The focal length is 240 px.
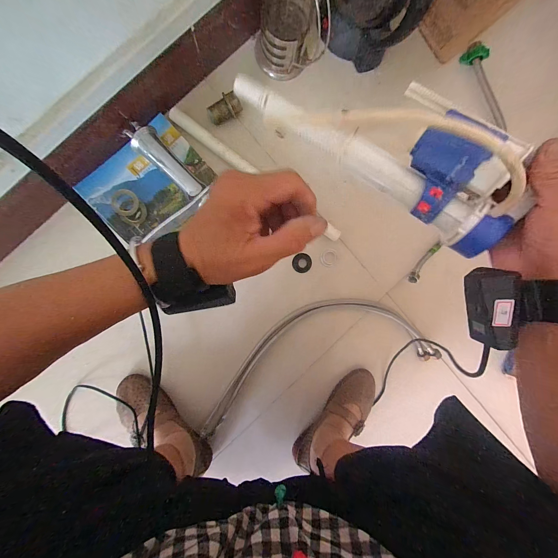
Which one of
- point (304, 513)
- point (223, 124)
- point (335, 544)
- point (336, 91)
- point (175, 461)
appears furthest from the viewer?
point (336, 91)

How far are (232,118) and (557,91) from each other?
0.793 meters

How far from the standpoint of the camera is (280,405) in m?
0.546

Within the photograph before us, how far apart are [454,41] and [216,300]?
0.688 metres

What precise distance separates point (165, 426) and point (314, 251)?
45.0cm

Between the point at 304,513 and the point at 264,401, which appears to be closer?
the point at 304,513

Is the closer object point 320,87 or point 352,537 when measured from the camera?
point 352,537

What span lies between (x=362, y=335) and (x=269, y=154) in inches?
17.59

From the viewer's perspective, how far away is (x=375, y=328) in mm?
554

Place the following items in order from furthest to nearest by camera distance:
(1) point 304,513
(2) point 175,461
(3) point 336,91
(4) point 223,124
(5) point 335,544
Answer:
1. (3) point 336,91
2. (4) point 223,124
3. (2) point 175,461
4. (1) point 304,513
5. (5) point 335,544

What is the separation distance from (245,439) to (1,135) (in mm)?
615

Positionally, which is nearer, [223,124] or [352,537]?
[352,537]

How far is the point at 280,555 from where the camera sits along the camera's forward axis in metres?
0.187

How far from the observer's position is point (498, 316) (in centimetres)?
20.4

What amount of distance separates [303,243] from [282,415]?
501 mm

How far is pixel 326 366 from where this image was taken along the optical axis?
0.548 meters

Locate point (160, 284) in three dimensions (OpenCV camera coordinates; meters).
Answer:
(-0.093, 0.005, 0.187)

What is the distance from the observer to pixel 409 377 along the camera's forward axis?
552 millimetres

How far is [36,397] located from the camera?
42.1cm

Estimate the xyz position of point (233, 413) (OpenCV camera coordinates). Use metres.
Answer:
(-0.099, 0.296, 0.527)

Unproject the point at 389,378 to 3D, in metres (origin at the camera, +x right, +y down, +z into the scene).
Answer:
(0.260, 0.234, 0.564)

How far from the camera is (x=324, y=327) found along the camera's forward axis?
54.5 centimetres

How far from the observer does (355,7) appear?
16.46 inches
